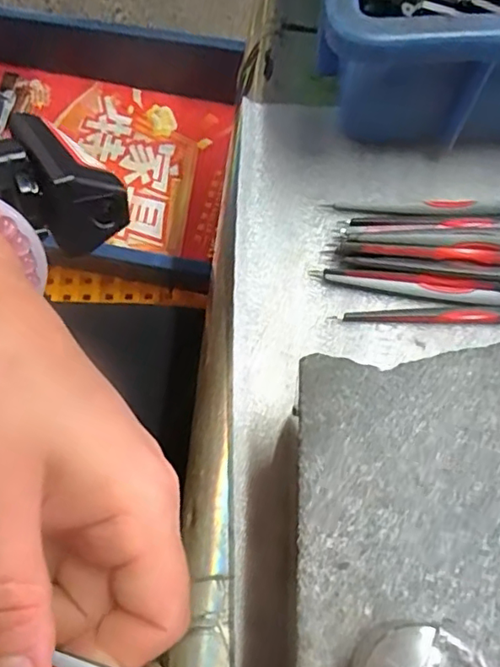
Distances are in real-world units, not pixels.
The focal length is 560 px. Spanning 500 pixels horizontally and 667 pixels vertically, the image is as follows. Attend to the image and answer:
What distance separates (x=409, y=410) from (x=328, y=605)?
0.072m

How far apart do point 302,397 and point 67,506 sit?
93 millimetres

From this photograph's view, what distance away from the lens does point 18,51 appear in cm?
76.9

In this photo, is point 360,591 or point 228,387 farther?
point 228,387

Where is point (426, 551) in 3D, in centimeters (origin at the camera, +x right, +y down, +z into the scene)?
(5.7, 7.2, 17.9)

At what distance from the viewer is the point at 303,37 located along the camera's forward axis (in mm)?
361

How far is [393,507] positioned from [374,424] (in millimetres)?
29

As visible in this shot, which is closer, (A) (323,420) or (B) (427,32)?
(A) (323,420)

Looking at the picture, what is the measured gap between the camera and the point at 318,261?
11.42 inches

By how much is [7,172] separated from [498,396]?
19.8 centimetres

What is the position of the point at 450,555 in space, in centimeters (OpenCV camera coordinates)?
(6.5, 7.3, 17.9)

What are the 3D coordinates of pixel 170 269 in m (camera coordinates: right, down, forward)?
(-0.076, -0.056, 0.535)

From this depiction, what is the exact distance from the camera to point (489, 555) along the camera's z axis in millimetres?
179

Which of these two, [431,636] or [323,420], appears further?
[323,420]

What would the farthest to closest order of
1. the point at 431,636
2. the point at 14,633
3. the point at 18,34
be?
the point at 18,34
the point at 431,636
the point at 14,633

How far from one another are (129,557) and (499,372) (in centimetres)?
14.4

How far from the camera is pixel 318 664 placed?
16.5cm

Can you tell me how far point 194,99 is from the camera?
71.3 cm

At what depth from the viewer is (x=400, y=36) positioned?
0.811 feet

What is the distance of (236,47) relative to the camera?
64.6 centimetres

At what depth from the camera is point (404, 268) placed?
0.929ft

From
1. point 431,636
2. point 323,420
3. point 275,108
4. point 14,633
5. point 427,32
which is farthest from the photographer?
point 275,108

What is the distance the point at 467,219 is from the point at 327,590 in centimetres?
20.3
